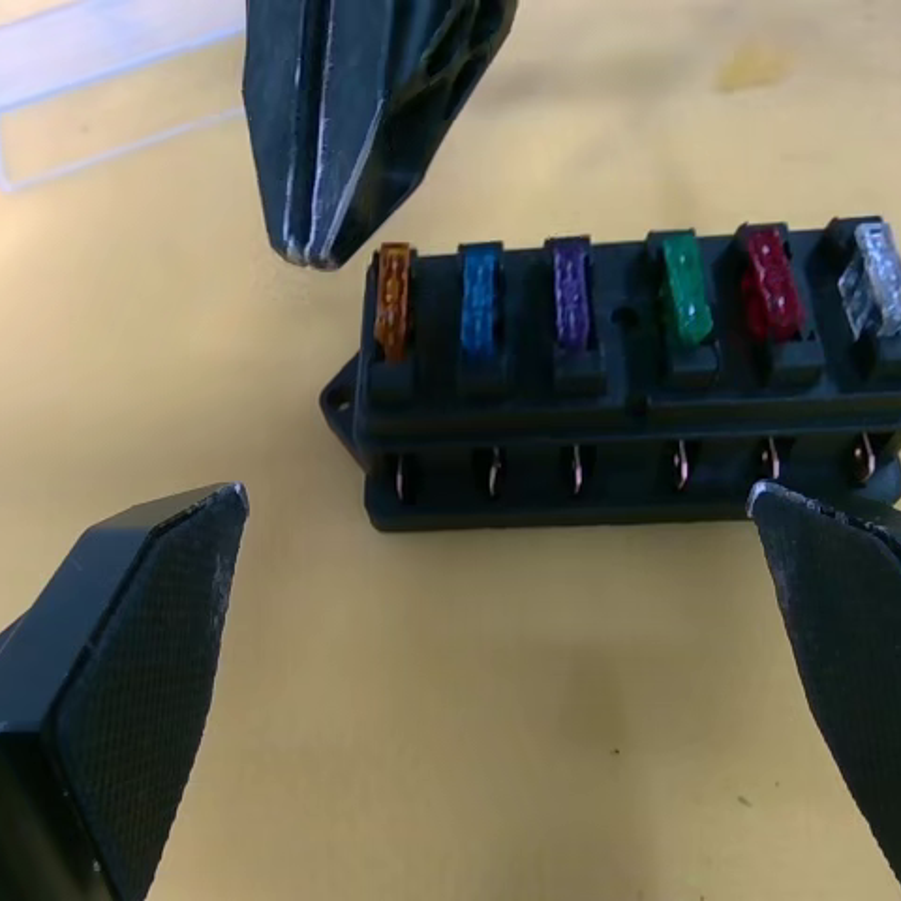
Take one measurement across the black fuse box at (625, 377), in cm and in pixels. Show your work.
True size ≈ 4.8 cm
Edges: (616, 243), (636, 520)
Apparent size = √((636 - 616)² + (520 - 243)²) = 278 px
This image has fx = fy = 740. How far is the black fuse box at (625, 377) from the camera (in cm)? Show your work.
Depth = focal length × true size / apparent size = 740 × 4.8 / 278 = 12.8 cm
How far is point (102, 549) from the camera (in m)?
0.07
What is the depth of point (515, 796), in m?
0.11
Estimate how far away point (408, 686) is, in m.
0.12
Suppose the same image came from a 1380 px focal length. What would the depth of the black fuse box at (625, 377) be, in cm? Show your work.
Depth = focal length × true size / apparent size = 1380 × 4.8 / 278 = 23.8 cm
